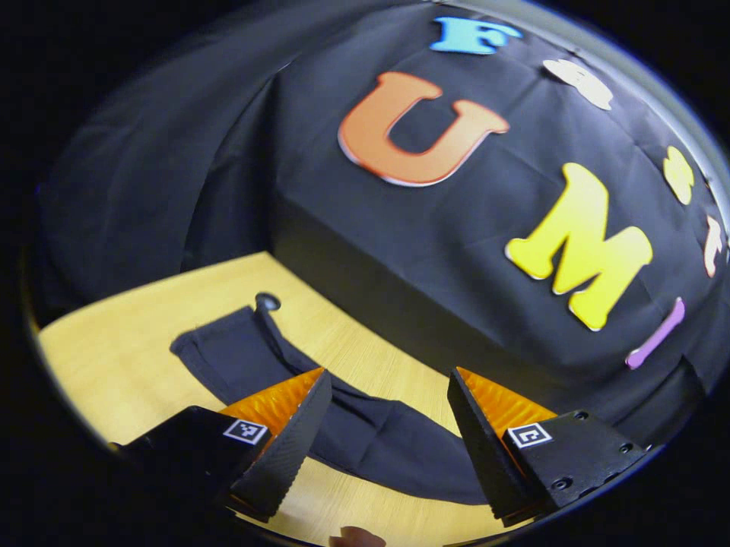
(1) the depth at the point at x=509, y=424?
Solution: 6.7 cm
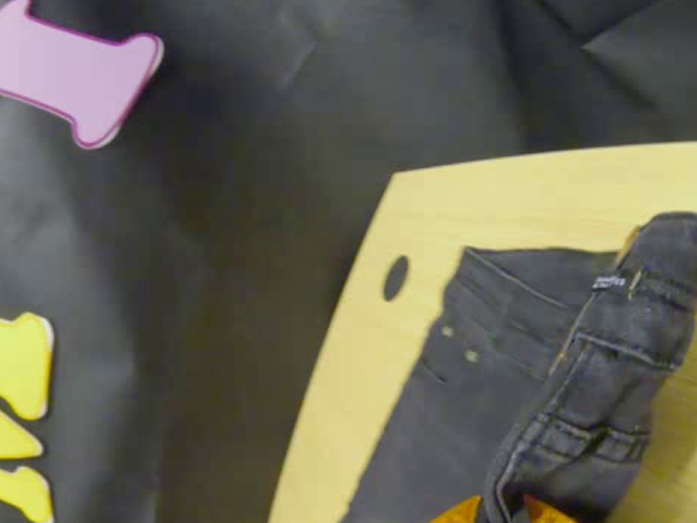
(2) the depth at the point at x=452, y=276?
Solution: 37.6 cm
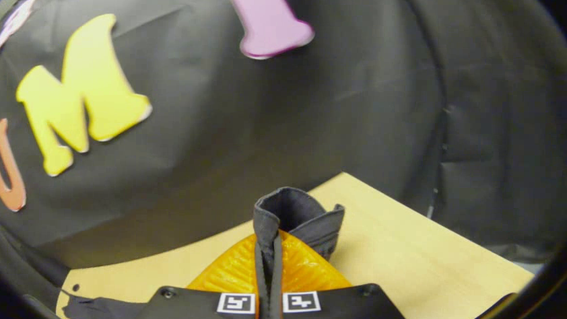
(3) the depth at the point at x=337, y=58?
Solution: 43.8 cm
